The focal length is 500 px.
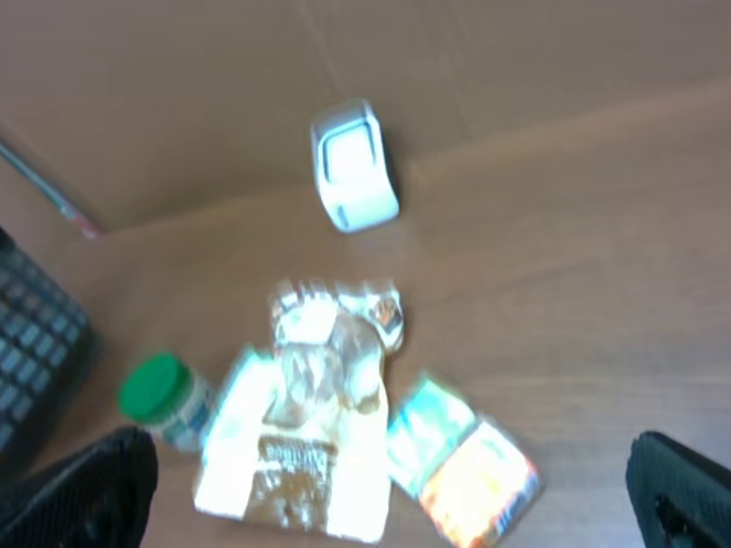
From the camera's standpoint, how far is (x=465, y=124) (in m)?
0.651

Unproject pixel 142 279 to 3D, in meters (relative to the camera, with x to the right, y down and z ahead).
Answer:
(-0.355, 0.008, 0.810)

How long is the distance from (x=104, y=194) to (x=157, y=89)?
304 mm

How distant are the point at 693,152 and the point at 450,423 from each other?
367mm

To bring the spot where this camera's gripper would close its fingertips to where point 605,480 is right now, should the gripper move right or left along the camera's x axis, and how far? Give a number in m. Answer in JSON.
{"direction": "right", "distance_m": 0.156}

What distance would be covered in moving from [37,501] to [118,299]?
2.662ft

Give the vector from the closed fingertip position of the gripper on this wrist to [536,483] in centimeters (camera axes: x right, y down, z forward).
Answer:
(11.0, 10.7, 23.1)

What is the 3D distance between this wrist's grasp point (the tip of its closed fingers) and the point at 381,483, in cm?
31.8

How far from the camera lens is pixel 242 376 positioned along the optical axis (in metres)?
0.512

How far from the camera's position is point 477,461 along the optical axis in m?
0.340

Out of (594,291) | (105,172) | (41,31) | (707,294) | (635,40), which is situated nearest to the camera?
(707,294)

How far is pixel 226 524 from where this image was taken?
435mm

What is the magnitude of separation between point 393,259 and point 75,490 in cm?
50.0

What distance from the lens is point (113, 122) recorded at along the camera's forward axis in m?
0.808

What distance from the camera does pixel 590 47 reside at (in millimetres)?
540

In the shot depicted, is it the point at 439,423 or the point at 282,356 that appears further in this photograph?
the point at 282,356

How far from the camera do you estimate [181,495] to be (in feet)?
1.569

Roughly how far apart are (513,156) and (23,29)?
0.702 m

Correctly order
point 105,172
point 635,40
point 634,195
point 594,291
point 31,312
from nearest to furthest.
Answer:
point 594,291 → point 634,195 → point 635,40 → point 31,312 → point 105,172

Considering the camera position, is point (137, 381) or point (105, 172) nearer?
point (137, 381)

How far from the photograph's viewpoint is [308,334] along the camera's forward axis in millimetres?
477

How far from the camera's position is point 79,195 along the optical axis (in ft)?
3.172

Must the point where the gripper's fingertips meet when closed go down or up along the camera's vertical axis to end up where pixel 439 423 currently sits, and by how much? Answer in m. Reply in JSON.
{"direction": "down", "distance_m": 0.079}

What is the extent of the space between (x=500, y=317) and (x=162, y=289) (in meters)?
0.528

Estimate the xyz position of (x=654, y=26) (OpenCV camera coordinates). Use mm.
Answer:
(310, -266, 507)

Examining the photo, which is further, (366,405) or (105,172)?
(105,172)

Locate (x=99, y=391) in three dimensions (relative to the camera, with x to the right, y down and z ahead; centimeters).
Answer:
(-34.1, 15.2, 65.3)
